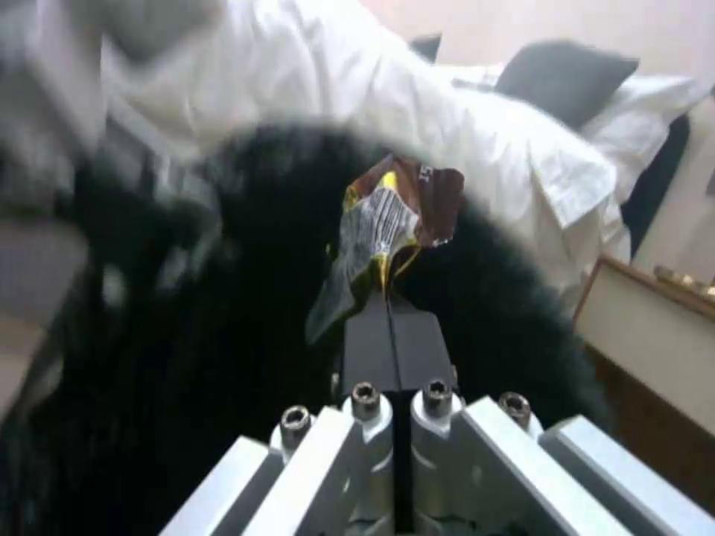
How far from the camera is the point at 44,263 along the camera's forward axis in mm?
552

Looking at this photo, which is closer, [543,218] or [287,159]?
[287,159]

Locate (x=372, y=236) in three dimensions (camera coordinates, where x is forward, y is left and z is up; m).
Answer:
(0.139, -0.005, 0.007)

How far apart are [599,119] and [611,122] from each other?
30 millimetres

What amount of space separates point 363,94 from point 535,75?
0.763m

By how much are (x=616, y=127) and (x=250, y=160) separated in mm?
1211

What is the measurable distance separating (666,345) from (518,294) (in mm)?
796

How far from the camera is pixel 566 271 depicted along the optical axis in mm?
852

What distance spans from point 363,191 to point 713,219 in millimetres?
1280

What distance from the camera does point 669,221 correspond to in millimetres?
1073

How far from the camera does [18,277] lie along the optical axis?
1.806 ft

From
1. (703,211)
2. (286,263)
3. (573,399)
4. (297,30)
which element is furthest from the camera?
(703,211)

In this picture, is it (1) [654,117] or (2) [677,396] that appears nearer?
(2) [677,396]

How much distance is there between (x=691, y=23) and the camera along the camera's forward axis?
1.128 meters

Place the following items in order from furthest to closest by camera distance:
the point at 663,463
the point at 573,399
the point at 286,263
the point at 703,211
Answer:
1. the point at 703,211
2. the point at 663,463
3. the point at 286,263
4. the point at 573,399

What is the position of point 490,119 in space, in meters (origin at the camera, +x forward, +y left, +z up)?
(0.746, -0.270, 0.219)

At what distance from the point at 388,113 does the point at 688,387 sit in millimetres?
711

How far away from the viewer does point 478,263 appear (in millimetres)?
202

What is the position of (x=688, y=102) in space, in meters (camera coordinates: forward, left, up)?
(1.033, -0.938, 0.340)

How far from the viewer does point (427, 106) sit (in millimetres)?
663

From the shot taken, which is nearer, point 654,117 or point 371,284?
point 371,284

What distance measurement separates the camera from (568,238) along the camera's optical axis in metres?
0.812

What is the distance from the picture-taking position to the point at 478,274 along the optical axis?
0.662 ft
